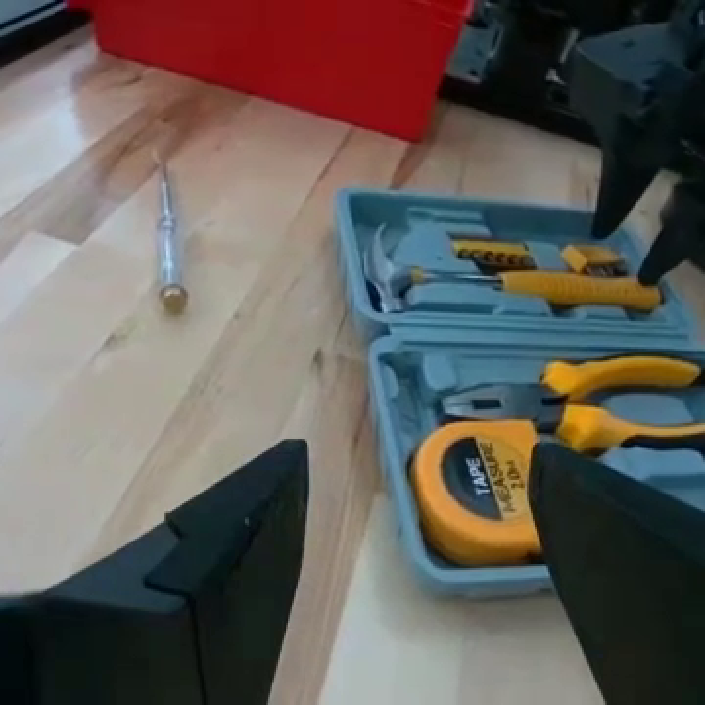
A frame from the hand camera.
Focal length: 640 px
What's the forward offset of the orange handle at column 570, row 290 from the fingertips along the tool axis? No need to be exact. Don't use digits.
twenty-six centimetres
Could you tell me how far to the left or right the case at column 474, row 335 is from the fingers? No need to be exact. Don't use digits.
right: four centimetres
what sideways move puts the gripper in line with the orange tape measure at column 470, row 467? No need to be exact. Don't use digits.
right: three centimetres
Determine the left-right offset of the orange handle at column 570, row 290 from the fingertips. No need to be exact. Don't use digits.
right: ten centimetres
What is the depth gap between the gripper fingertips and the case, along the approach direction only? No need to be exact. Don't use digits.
twenty-one centimetres
